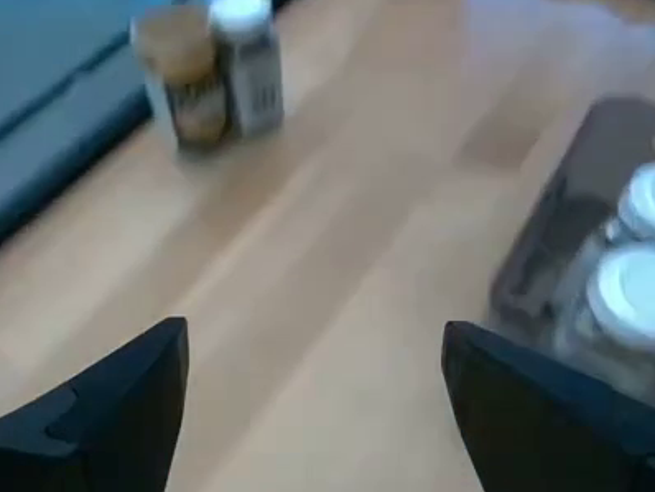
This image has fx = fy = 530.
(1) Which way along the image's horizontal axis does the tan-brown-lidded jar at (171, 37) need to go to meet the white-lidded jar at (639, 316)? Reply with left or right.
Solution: right
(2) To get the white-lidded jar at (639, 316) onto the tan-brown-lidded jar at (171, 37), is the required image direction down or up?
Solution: up
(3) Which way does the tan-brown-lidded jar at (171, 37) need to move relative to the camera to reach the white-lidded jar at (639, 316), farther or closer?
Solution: closer
